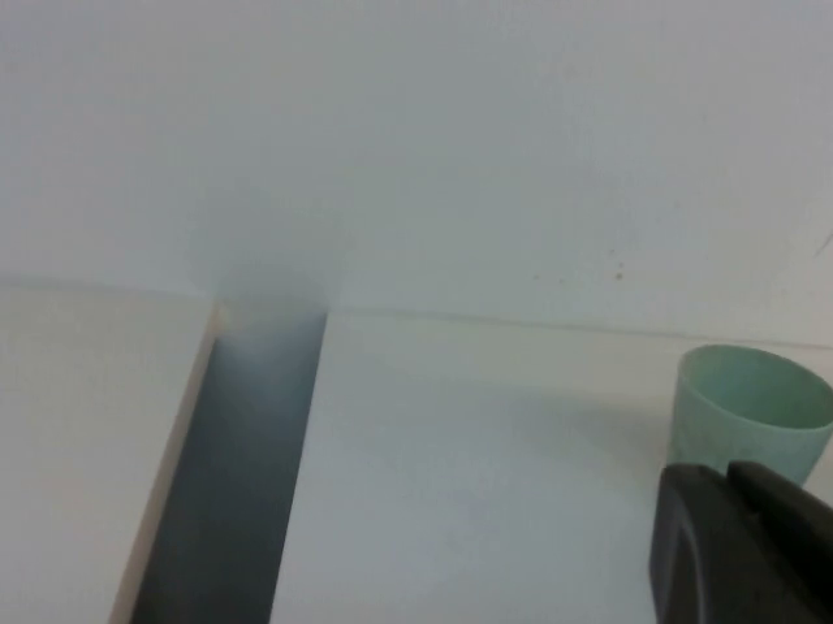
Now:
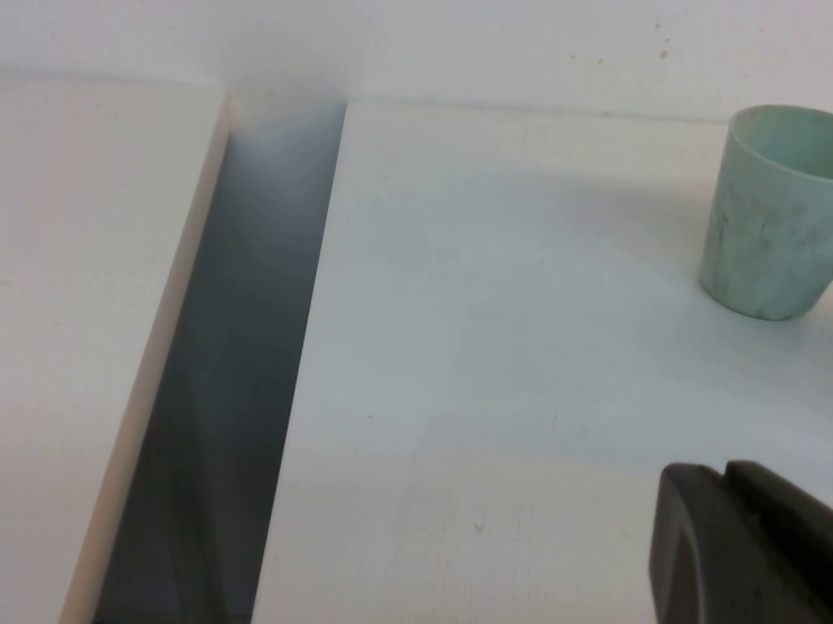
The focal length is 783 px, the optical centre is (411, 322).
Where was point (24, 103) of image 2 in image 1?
[21, 312]
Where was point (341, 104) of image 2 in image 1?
[322, 313]
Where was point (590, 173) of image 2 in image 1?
[556, 387]
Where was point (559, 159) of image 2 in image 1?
[526, 372]
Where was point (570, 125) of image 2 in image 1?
[537, 337]
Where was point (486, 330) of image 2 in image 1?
[458, 560]
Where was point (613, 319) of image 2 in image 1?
[581, 547]
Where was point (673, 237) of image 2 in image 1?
[635, 456]
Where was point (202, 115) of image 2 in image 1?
[191, 325]
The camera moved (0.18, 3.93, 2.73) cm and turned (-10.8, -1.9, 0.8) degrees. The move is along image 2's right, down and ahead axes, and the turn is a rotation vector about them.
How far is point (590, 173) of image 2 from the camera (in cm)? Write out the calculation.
Same point in image 1: (556, 387)
Lens distortion: small
With the camera's turn undone = (556, 387) rotated by (10.8, 1.9, -0.8) degrees = (583, 237)
Parallax in y = 237 − 173 = 64 px
Pixels from centre = 237 − 322 = -85 px
Depth = (focal length × move down − pixels from centre × move ahead) / parallax = (783 × 3.93 − (-85) × 2.73) / 64 = (3077.19 − (-232.05)) / 64 = 3309.24 / 64 = 51.7 cm
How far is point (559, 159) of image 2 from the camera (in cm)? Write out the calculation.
Same point in image 1: (526, 372)
Lens distortion: small
With the camera's turn undone = (526, 372) rotated by (10.8, 1.9, -0.8) degrees = (553, 222)
Parallax in y = 222 − 159 = 63 px
Pixels from centre = 222 − 322 = -100 px
Depth = (focal length × move down − pixels from centre × move ahead) / parallax = (783 × 3.93 − (-100) × 2.73) / 63 = (3077.19 − (-273)) / 63 = 3350.19 / 63 = 53.2 cm
